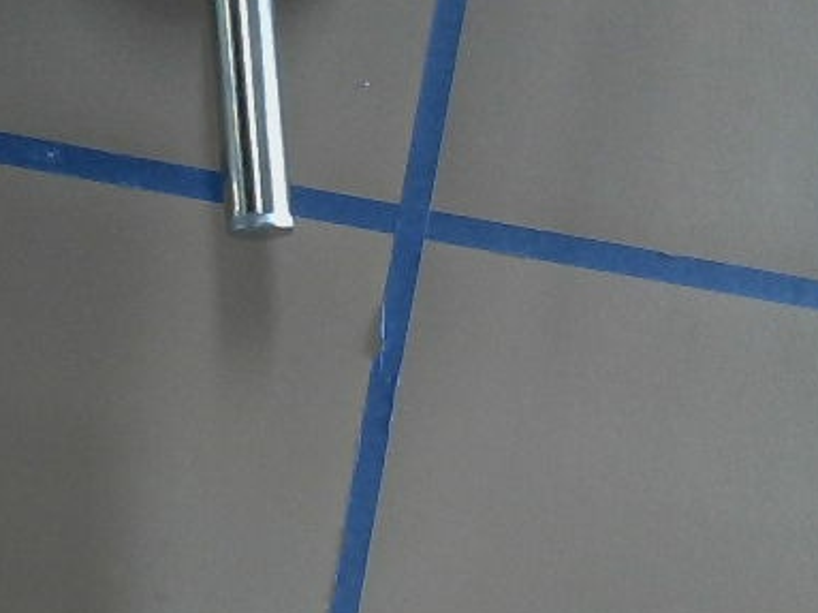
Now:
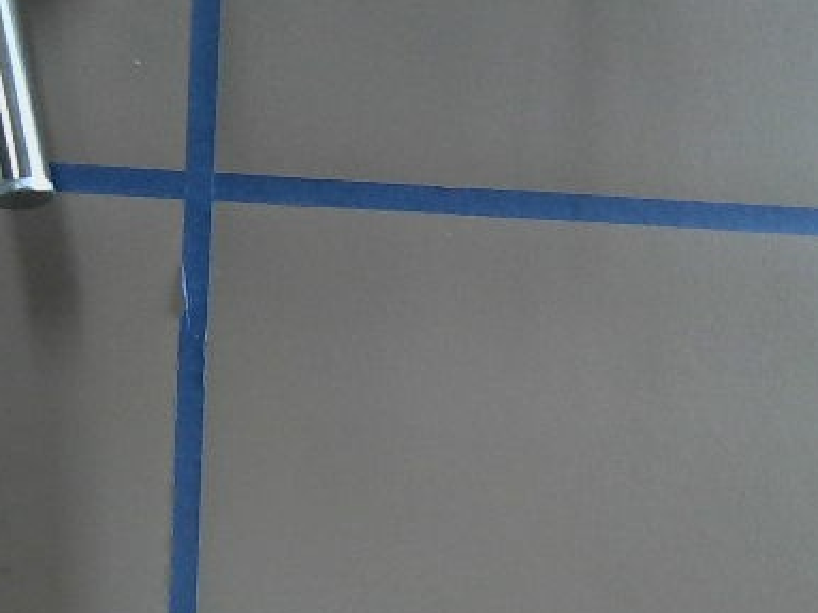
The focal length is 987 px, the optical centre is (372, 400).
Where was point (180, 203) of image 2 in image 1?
[390, 238]
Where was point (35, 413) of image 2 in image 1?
[212, 440]
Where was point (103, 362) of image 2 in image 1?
[289, 395]
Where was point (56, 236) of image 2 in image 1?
[260, 258]
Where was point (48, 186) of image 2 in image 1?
[289, 222]
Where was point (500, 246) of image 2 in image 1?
[714, 323]
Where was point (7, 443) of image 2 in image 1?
[179, 467]
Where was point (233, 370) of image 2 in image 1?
[421, 420]
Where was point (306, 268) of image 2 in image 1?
[511, 321]
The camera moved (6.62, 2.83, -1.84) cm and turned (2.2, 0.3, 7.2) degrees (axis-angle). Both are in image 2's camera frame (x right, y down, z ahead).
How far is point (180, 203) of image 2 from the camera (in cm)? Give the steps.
Same point in image 1: (390, 238)
Lens distortion: small
Corrected for the turn = (390, 238) rotated by (-2.2, -0.3, -7.2) degrees = (367, 276)
Disparity in x = 367 - 180 = 187 px
Pixels from centre = 367 - 372 = -5 px
Depth = (focal length * move right - pixels from centre * move ahead) / disparity = (987 * 6.62 - (-5) * (-1.84)) / 187 = (6533.94 - 9.2) / 187 = 6524.74 / 187 = 34.9 cm
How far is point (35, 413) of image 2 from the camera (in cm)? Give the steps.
Same point in image 1: (212, 440)
Lens distortion: small
Corrected for the turn = (212, 440) rotated by (-2.2, -0.3, -7.2) degrees = (215, 498)
Disparity in x = 215 - 35 = 180 px
Pixels from centre = 215 - 372 = -157 px
Depth = (focal length * move right - pixels from centre * move ahead) / disparity = (987 * 6.62 - (-157) * (-1.84)) / 180 = (6533.94 - 288.88) / 180 = 6245.06 / 180 = 34.7 cm
